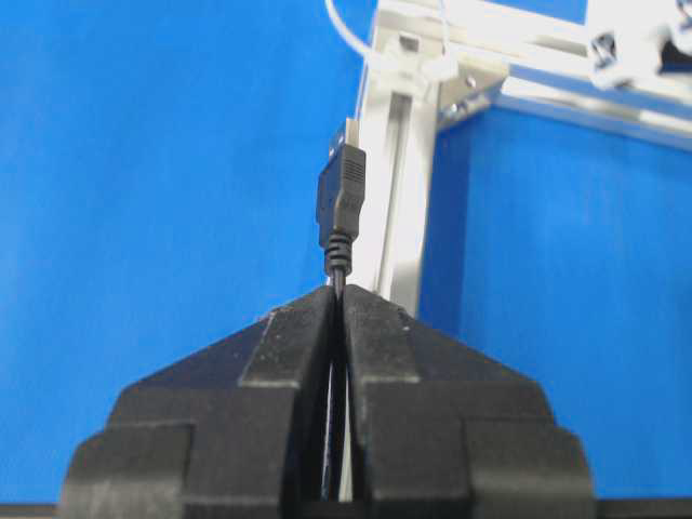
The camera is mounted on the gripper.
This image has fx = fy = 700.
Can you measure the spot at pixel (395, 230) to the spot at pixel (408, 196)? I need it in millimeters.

14 mm.

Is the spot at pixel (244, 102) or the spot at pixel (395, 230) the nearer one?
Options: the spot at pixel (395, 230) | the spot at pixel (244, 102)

the spot at pixel (395, 230)

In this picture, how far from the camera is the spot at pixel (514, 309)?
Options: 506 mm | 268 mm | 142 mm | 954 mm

268 mm

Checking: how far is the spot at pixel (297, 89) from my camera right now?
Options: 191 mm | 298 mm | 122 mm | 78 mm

298 mm

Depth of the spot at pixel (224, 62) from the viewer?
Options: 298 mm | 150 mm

298 mm

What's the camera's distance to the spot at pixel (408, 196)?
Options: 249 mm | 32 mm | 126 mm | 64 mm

249 mm

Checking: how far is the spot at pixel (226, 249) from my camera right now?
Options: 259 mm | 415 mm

259 mm

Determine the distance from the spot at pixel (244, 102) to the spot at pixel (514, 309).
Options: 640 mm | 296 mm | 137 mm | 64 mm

137 mm

